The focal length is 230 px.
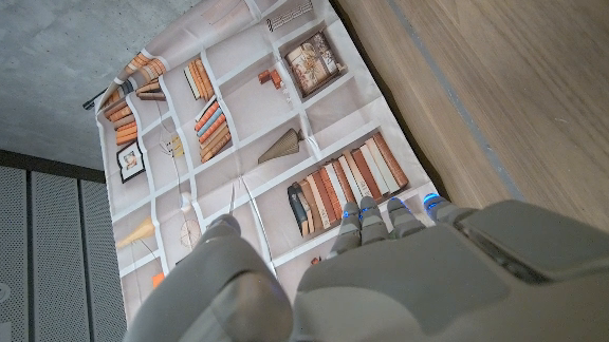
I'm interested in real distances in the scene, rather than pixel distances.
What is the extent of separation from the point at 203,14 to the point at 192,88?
217mm

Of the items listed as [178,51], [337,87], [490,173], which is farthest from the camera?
[178,51]

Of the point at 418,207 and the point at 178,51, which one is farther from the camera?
the point at 178,51

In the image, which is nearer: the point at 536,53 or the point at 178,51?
the point at 536,53

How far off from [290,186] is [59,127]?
1.242m

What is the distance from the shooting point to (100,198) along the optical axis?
138.5 cm

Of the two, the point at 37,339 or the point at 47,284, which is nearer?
the point at 37,339

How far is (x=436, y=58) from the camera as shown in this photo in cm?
29.3

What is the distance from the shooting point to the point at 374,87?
546mm

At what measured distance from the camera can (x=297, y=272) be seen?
20.30 inches

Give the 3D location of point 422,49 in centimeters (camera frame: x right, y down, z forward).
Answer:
(15.9, -15.1, 31.8)

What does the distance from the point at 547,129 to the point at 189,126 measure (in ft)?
2.531

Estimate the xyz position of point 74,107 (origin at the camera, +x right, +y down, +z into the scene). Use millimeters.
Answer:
(-1001, -253, 1075)

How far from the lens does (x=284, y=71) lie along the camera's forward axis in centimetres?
65.5

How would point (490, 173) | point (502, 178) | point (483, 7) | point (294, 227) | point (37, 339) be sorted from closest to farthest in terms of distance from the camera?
point (483, 7) → point (502, 178) → point (490, 173) → point (294, 227) → point (37, 339)

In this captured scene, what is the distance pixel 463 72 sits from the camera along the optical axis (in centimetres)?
25.1

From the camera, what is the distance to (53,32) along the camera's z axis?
0.835 m

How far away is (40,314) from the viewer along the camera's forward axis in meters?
0.995

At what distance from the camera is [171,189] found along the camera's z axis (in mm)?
691

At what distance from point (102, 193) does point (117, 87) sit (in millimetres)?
861

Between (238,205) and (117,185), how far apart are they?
449 millimetres

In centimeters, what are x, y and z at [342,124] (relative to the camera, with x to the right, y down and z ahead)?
(8.9, -10.0, 55.3)

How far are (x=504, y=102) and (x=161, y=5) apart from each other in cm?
107.1
